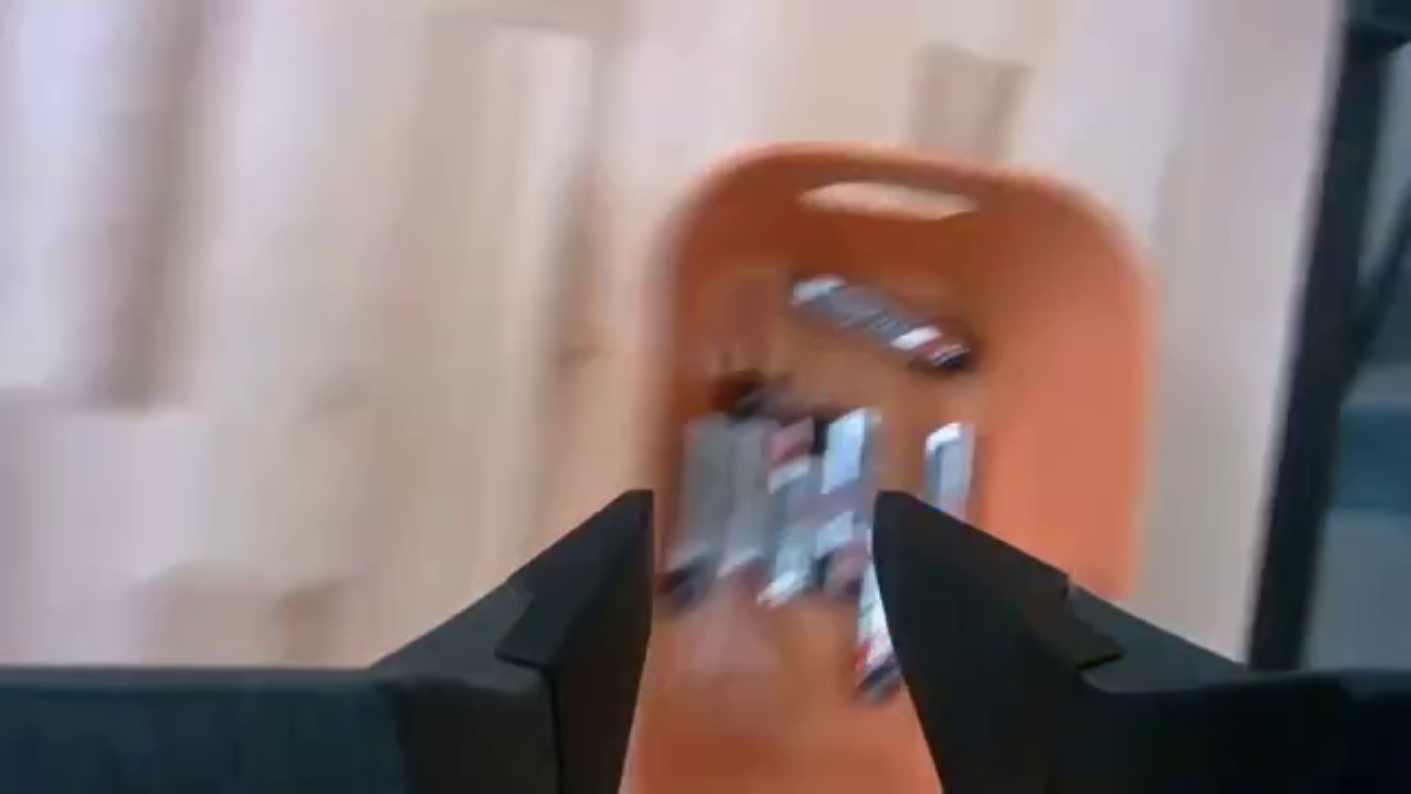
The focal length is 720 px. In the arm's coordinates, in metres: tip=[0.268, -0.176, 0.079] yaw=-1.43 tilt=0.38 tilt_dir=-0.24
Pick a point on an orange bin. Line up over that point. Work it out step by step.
Orange bin: pixel (1059, 398)
Going straight down, the gripper lands at: (702, 475)
Error right in the picture ~ 0.085 m
Error up in the picture ~ 0.020 m
Picture right, in the arm's axes = (cos(yaw), sin(yaw)) = (cos(-1.43), sin(-1.43)) = (0.140, -0.990)
Picture up, in the arm's axes = (-sin(yaw), cos(yaw)) = (0.990, 0.140)
Move = error right * picture right + error up * picture up = 0.085 * (0.140, -0.990) + 0.020 * (0.990, 0.140) = (0.032, -0.081) m
New position = tip + move = (0.268, -0.176) + (0.032, -0.081) = (0.300, -0.257) m
Distance to move = sqrt(0.032**2 + (-0.081)**2) = 0.087 m
Lined up before the move (within 0.02 m)? 0.087 >= 0.02, so no
